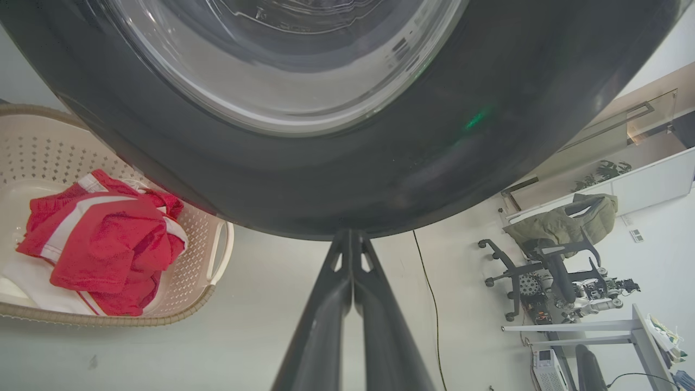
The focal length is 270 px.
Compare the depth of the point at x=207, y=323 and the point at x=247, y=238; which is closer to the camera?
(a) the point at x=207, y=323 (b) the point at x=247, y=238
(a) the point at x=207, y=323

What depth would a depth sensor at the camera report for the point at x=289, y=306?
(a) 0.658 m (b) 1.428 m
(a) 0.658 m

Now find how far the point at x=246, y=255 is from the point at x=207, y=323.
(a) 0.482 m (b) 0.278 m (c) 0.161 m
(c) 0.161 m

Which is the far one, the point at x=246, y=255 or the point at x=77, y=338?
(a) the point at x=246, y=255 (b) the point at x=77, y=338
(a) the point at x=246, y=255

I want to know how far the point at x=250, y=318 is from the camera.
(a) 0.559 m (b) 0.940 m
(a) 0.559 m

How far away does the point at x=155, y=358 sit from the point where this was shot?
(a) 0.834 m (b) 0.398 m (c) 1.748 m (d) 0.190 m
(b) 0.398 m

